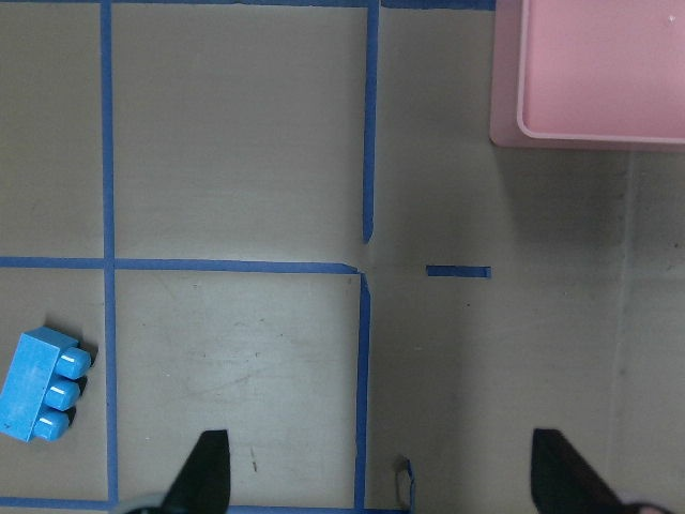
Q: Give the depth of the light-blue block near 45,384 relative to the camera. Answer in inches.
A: 17.5 inches
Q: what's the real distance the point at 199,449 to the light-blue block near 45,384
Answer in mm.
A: 394 millimetres
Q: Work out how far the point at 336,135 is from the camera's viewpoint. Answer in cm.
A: 45.4 centimetres
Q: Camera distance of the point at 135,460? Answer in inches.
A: 19.0 inches
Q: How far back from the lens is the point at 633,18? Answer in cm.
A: 43.8 centimetres
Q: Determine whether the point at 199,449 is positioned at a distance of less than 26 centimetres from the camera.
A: yep
